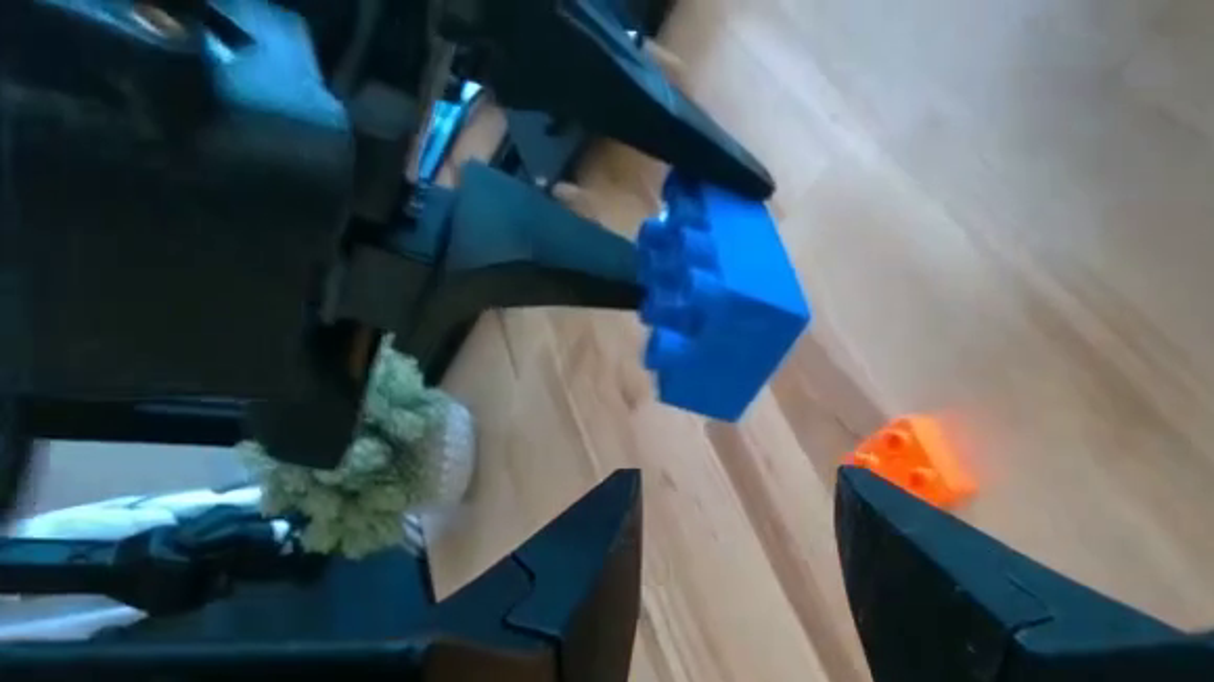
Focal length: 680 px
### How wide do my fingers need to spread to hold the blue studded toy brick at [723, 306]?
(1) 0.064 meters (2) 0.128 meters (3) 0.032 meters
(3)

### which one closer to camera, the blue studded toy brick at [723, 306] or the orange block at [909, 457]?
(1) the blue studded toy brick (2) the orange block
(1)

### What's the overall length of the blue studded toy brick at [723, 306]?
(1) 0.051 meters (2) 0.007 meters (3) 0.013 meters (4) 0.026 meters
(1)

